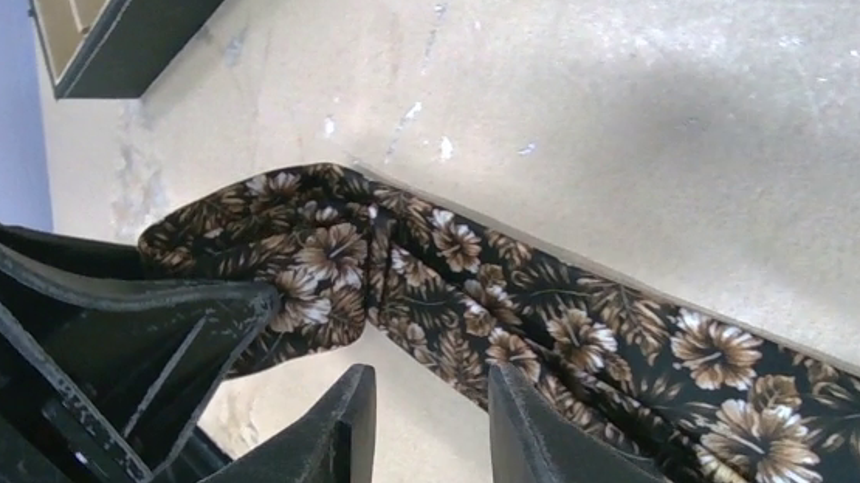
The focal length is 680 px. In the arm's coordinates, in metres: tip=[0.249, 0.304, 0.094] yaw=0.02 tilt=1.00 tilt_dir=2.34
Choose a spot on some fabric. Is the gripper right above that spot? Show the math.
Fabric: pixel (747, 417)
Spot straight below the gripper: (622, 316)
Error right in the image ≈ 0.040 m
Error up in the image ≈ -0.021 m
Image right, in the arm's axes = (cos(yaw), sin(yaw)) = (cos(0.02), sin(0.02)) = (1.000, 0.020)
Image up, in the arm's axes = (-sin(yaw), cos(yaw)) = (-0.020, 1.000)
Move = error right × image right + error up × image up = 0.040 × (1.000, 0.020) + (-0.021) × (-0.020, 1.000) = (0.040, -0.020) m
New position = tip + move = (0.249, 0.304) + (0.040, -0.020) = (0.289, 0.284) m
Distance to move = √(0.040² + (-0.020)²) = 0.045 m
Lined up (within 0.02 m)? 0.045 ≥ 0.02, so no
